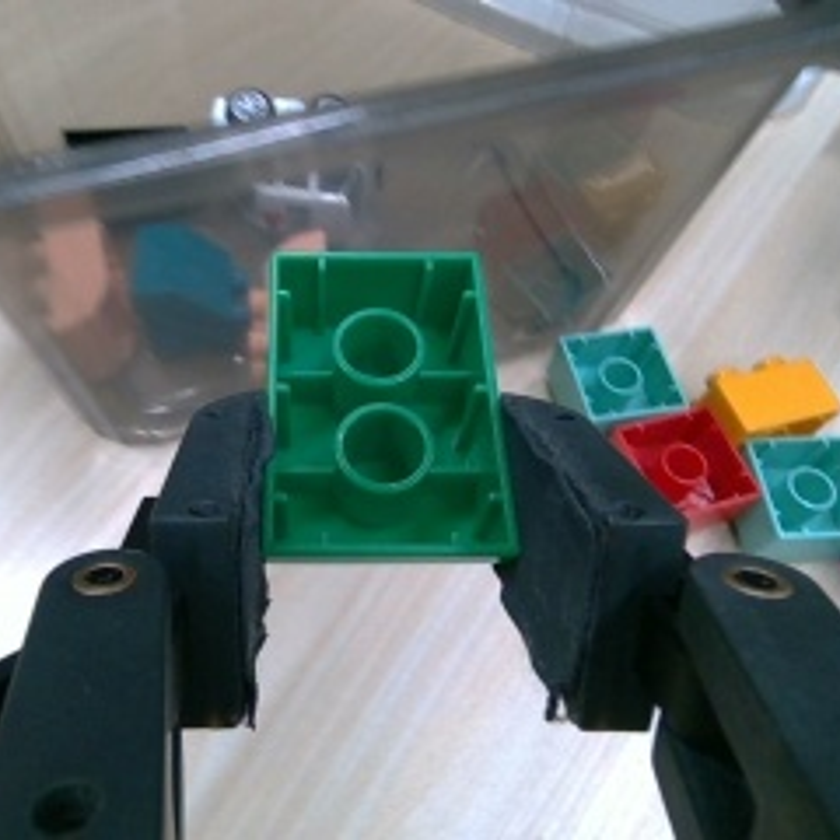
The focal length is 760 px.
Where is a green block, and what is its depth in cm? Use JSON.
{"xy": [393, 509], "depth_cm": 9.6}
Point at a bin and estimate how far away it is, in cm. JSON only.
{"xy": [110, 166], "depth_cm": 13.3}
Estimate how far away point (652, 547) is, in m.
0.072
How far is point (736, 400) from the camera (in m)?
0.223
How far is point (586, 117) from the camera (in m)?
0.148
